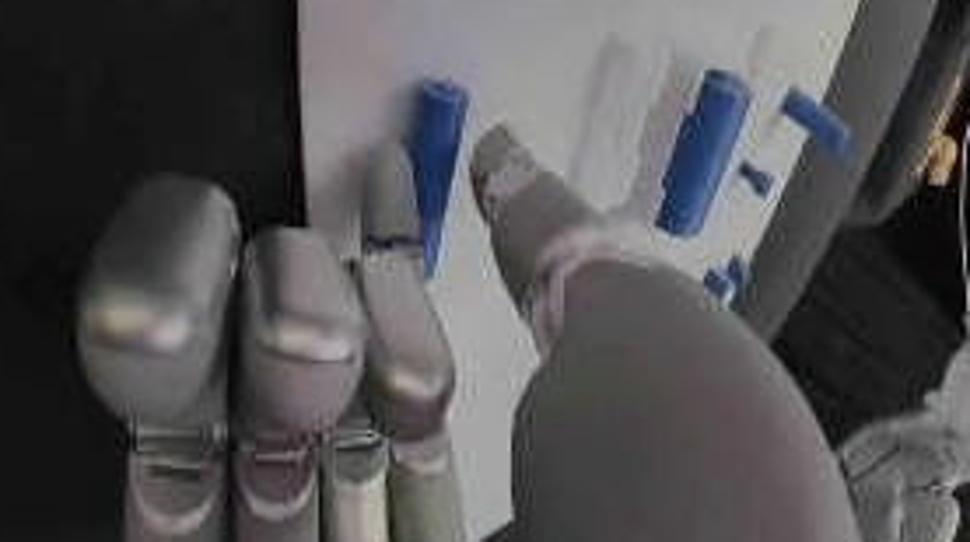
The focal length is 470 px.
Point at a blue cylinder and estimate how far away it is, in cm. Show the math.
Position in the image: (705, 145)
Endpoints: (670, 233), (732, 74)
Size in pixels = √((732 - 670)² + (233 - 74)²) = 171 px
Real size ≈ 6.1 cm
Depth = focal length × real size / size in pixels = 470 × 6.1 / 171 = 16.8 cm
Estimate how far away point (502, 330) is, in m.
0.21
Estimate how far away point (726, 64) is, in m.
0.20
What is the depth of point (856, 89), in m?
0.34
